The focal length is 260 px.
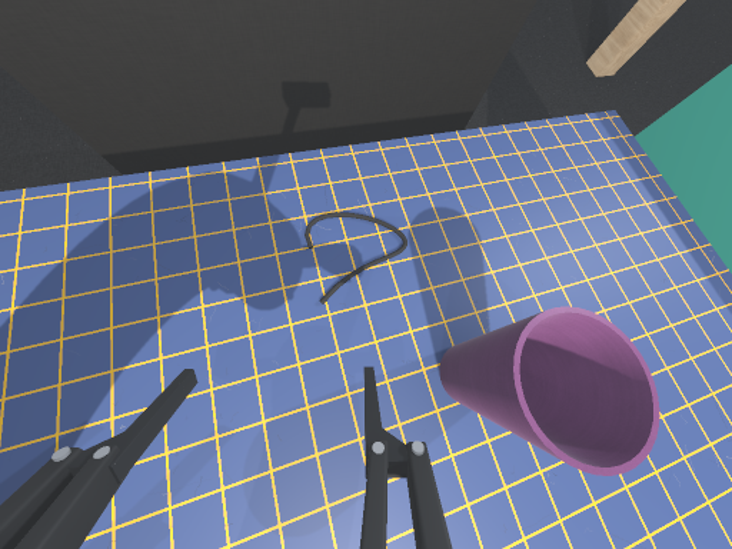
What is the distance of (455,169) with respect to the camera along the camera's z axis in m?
0.298

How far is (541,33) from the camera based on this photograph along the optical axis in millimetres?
1457

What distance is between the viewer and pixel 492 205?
28.9cm

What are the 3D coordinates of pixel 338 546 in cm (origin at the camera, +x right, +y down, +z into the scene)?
(-1.9, 18.7, 18.0)

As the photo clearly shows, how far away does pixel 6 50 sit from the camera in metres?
0.327

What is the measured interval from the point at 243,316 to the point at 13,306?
0.559 ft

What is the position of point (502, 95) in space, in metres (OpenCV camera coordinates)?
(0.654, -0.859, 1.256)

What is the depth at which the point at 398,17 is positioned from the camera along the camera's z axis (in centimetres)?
41.1

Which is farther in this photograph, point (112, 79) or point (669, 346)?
point (112, 79)

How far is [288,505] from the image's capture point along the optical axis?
18.4 cm

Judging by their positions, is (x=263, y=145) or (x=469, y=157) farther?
(x=263, y=145)

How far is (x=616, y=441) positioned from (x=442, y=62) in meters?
0.612

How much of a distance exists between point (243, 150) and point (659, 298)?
0.700 metres

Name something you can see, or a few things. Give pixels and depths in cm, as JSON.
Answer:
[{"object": "cup", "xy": [561, 388], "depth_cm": 16.5}]

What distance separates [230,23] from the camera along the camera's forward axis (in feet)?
1.187

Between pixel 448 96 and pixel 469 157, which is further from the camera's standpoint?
pixel 448 96

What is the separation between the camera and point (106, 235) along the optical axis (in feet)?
0.748

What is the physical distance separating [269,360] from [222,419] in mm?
51
